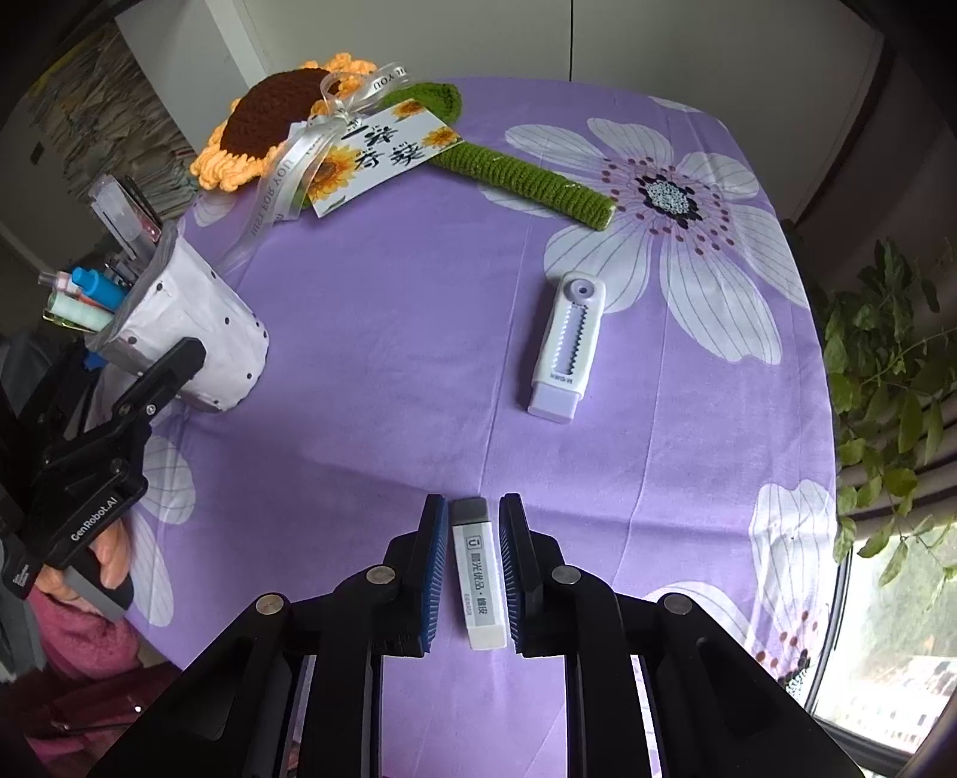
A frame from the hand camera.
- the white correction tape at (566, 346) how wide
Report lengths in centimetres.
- 2.4 cm
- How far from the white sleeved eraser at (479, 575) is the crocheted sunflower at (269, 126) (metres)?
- approx 0.367 m
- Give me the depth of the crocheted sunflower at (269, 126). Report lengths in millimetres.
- Around 211 mm.
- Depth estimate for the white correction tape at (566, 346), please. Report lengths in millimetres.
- Looks like 161 mm.
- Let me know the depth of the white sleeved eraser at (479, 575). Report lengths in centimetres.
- Looks like 13.8 cm.
